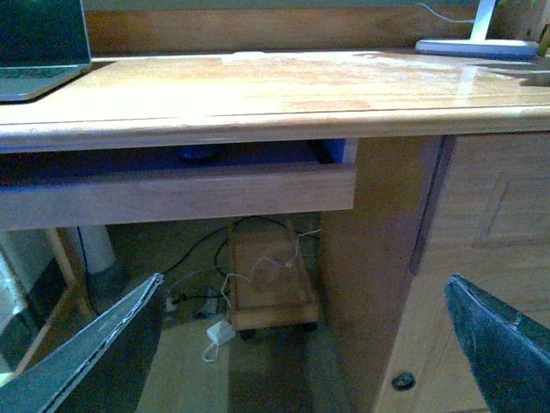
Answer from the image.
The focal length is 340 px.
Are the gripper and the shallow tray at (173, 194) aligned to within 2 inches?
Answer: no
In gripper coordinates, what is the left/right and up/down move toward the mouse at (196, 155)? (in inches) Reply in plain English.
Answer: In the gripper's own frame, pointing the fingers straight at the mouse at (196, 155) calls for a shift of 3.5 inches left and 2.3 inches down.
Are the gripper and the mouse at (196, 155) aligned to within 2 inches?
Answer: no
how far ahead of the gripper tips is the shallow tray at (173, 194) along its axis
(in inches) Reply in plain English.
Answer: The shallow tray at (173, 194) lies ahead of the gripper tips, along the gripper axis, by 9.2 inches.
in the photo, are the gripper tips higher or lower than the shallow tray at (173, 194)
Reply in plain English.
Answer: The gripper tips are lower in the photo.
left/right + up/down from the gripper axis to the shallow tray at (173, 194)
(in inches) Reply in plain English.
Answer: The alignment correction needed for the shallow tray at (173, 194) in the gripper's own frame is 4.4 inches left and 3.5 inches down.
